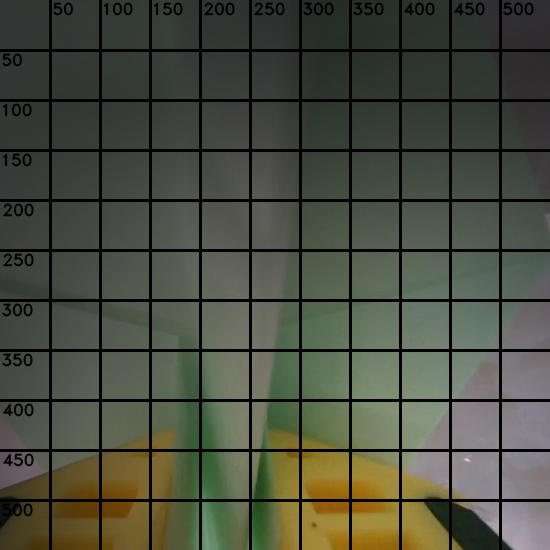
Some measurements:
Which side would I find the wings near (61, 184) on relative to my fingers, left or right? left
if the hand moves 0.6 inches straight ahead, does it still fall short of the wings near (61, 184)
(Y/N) Y
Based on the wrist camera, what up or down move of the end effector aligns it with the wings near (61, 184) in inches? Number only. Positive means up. 1.9
